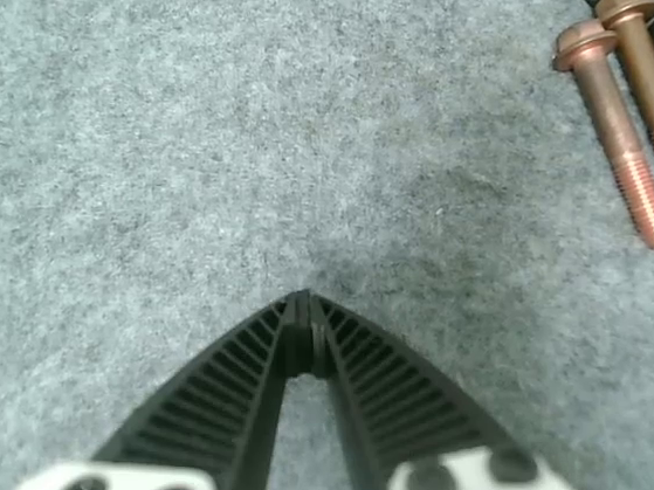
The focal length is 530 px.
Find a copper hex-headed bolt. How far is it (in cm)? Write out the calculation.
Pixel: (584, 45)
Opposite edges: (577, 23), (639, 232)
Span in the image = √((639 - 577)² + (232 - 23)²) = 218 px
Real span ≈ 7.0 cm
Depth = focal length · real span / span in the image = 530 · 7.0 / 218 = 17.0 cm
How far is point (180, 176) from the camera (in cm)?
17.3
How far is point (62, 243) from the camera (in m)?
0.17
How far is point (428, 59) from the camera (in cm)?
18.4
